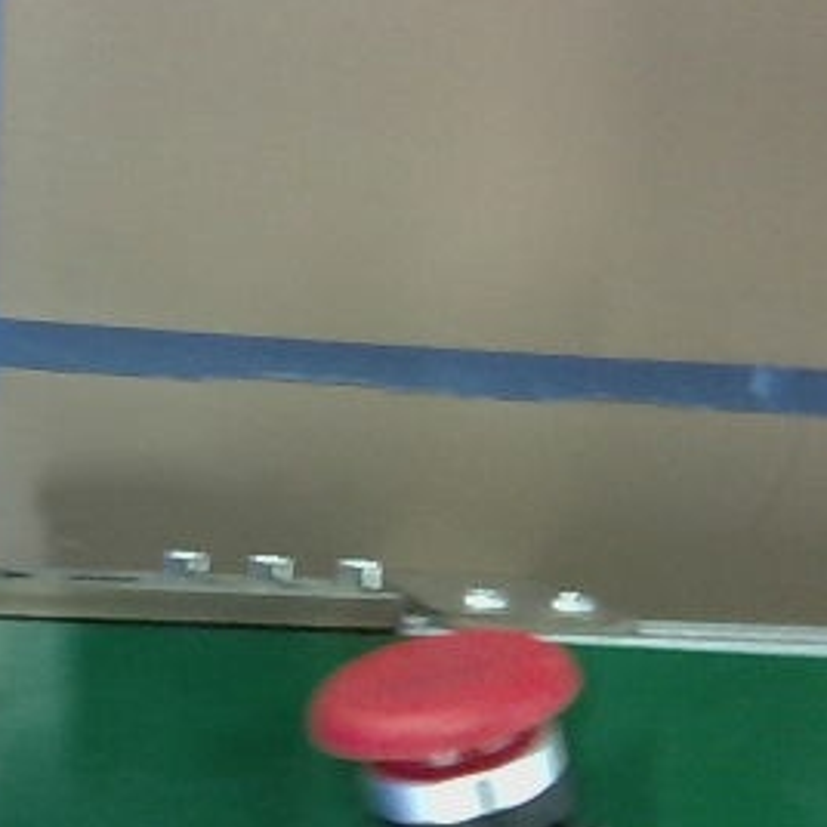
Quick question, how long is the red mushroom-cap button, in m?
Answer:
0.044
